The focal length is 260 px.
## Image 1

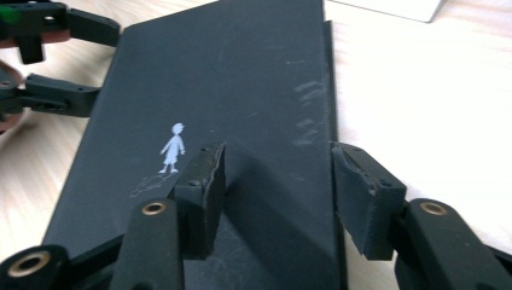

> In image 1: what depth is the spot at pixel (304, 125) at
11.5 centimetres.
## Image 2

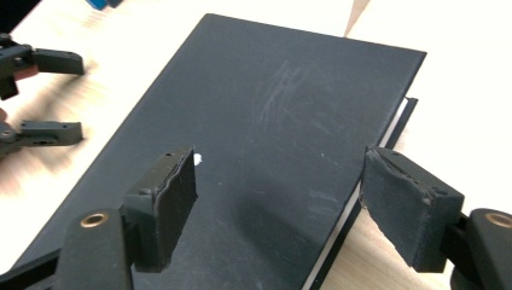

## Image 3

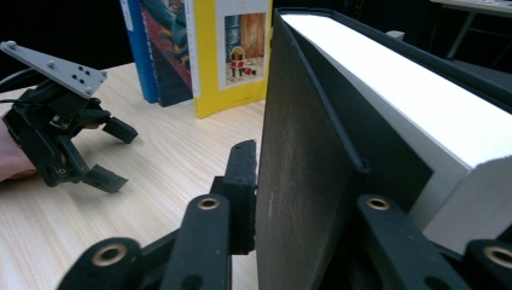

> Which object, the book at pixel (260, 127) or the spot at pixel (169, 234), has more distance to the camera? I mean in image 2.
The book at pixel (260, 127).
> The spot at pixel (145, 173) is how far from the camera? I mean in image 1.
13.7 centimetres.
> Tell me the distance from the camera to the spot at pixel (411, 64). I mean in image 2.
13.4 centimetres.
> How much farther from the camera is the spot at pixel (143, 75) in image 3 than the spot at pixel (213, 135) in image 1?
31.1 centimetres.
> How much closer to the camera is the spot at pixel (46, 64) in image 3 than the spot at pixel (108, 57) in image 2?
5.3 centimetres.
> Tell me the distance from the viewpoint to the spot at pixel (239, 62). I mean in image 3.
43.7 centimetres.
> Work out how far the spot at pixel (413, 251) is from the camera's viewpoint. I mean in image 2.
6.8 centimetres.
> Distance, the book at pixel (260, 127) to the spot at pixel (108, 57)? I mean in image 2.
23.3 centimetres.
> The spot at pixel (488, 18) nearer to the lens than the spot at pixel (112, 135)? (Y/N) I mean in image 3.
N.
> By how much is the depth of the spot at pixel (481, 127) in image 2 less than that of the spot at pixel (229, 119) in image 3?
31.8 centimetres.
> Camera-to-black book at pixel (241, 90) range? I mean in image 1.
14.1 centimetres.
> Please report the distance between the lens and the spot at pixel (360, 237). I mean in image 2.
12.8 centimetres.
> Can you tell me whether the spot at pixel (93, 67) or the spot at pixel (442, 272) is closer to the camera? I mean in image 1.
The spot at pixel (442, 272).
